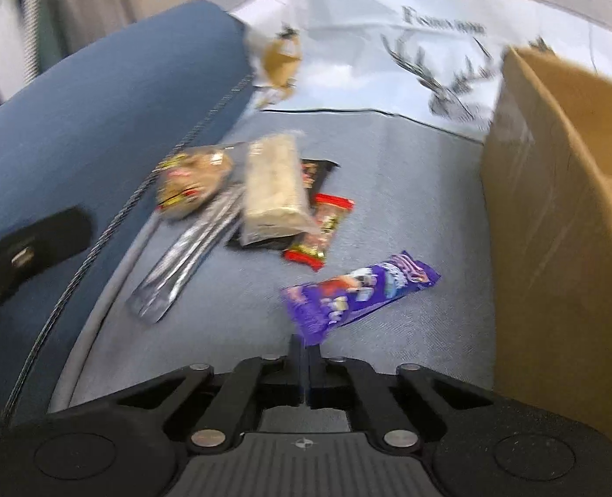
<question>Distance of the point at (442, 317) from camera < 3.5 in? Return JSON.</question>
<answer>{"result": false}</answer>
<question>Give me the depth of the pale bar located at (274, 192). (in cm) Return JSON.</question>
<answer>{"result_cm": 22.1}</answer>
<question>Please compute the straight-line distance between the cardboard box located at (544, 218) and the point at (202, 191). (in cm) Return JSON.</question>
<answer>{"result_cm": 24.4}</answer>
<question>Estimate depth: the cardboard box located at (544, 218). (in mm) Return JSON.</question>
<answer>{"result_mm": 136}</answer>
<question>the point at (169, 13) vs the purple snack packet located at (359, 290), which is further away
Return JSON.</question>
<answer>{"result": "point at (169, 13)"}</answer>
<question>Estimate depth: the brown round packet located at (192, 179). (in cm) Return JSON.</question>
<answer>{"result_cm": 25.7}</answer>
